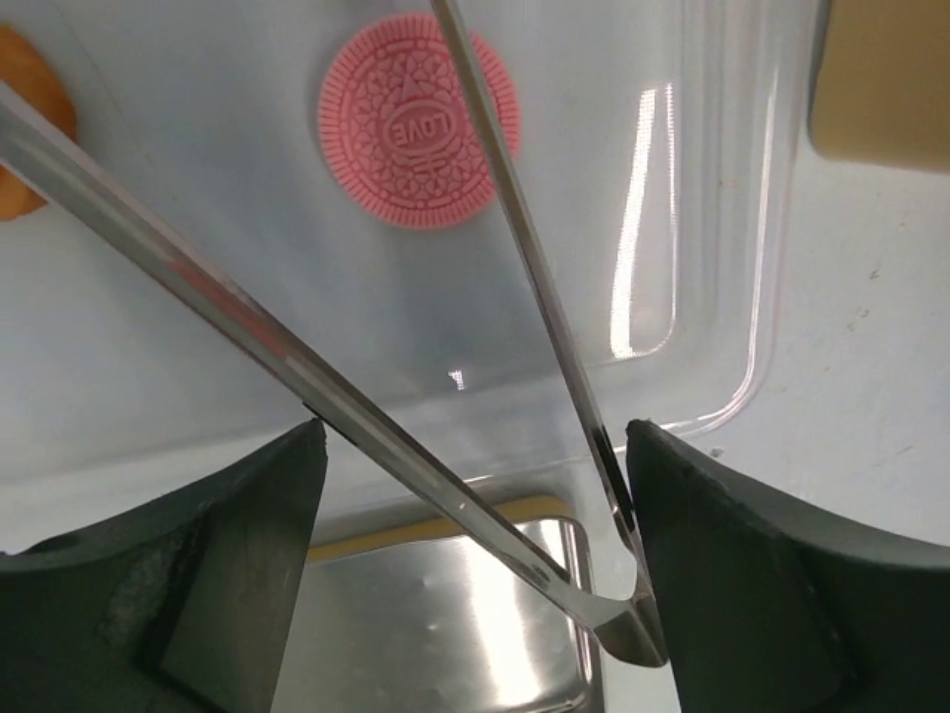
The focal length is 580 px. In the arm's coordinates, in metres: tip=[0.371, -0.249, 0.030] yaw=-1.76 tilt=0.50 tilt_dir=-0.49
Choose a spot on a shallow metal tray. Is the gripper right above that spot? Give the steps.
Shallow metal tray: pixel (413, 627)
Where the gripper would land: (463, 397)
Gap right in the picture ~ -0.020 m
Gap up in the picture ~ -0.090 m
Picture right, in the arm's axes = (cos(yaw), sin(yaw)) = (cos(-1.76), sin(-1.76)) = (-0.188, -0.982)
Picture up, in the arm's axes = (-sin(yaw), cos(yaw)) = (0.982, -0.188)
Move = gap right * picture right + gap up * picture up = -0.020 * (-0.188, -0.982) + (-0.090) * (0.982, -0.188) = (-0.085, 0.037) m
Target = tip + move = (0.371, -0.249) + (-0.085, 0.037) = (0.286, -0.212) m
Distance to move = sqrt((-0.085)**2 + 0.037**2) = 0.093 m
Lined up (within 0.02 m)? 0.093 >= 0.02, so no
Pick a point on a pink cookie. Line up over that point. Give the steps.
Pink cookie: pixel (397, 132)
Where the gripper would land: (463, 397)
Gap right in the picture ~ -0.015 m
Gap up in the picture ~ 0.071 m
Picture right, in the arm's axes = (cos(yaw), sin(yaw)) = (cos(-1.76), sin(-1.76)) = (-0.188, -0.982)
Picture up, in the arm's axes = (-sin(yaw), cos(yaw)) = (0.982, -0.188)
Move = gap right * picture right + gap up * picture up = -0.015 * (-0.188, -0.982) + 0.071 * (0.982, -0.188) = (0.073, 0.001) m
Target = tip + move = (0.371, -0.249) + (0.073, 0.001) = (0.444, -0.248) m
Distance to move = sqrt(0.073**2 + 0.001**2) = 0.073 m
Lined up before moving (within 0.02 m)? 0.073 >= 0.02, so no
